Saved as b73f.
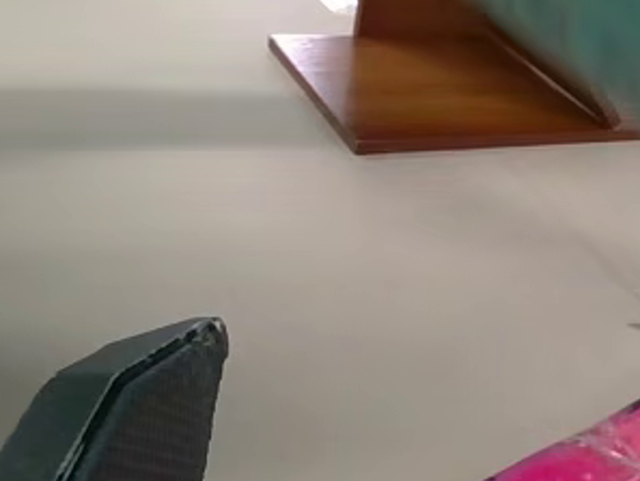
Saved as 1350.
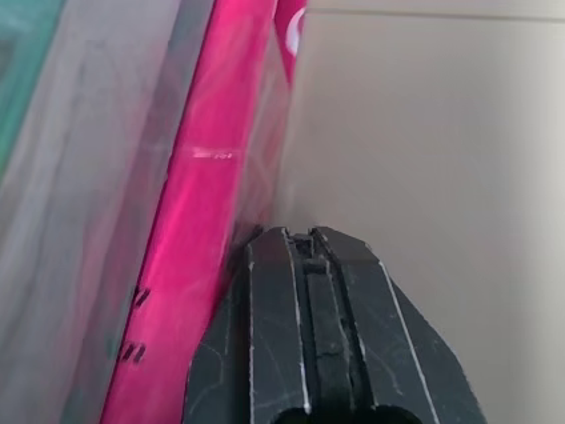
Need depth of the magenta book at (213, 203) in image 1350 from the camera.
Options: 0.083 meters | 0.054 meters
0.083 meters
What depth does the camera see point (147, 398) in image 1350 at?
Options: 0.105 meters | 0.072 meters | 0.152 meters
0.072 meters
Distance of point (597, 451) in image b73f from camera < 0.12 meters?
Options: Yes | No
No
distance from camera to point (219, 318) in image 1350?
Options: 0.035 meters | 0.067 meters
0.067 meters
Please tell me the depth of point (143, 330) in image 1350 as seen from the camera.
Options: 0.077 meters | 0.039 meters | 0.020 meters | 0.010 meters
0.077 meters
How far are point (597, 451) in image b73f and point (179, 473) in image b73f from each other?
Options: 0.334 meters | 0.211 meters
0.211 meters
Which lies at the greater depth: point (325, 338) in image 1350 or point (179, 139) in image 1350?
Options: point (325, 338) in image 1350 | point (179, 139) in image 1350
point (179, 139) in image 1350
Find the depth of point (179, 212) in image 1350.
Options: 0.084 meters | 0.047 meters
0.084 meters
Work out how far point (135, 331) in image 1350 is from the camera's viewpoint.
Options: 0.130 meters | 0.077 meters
0.077 meters
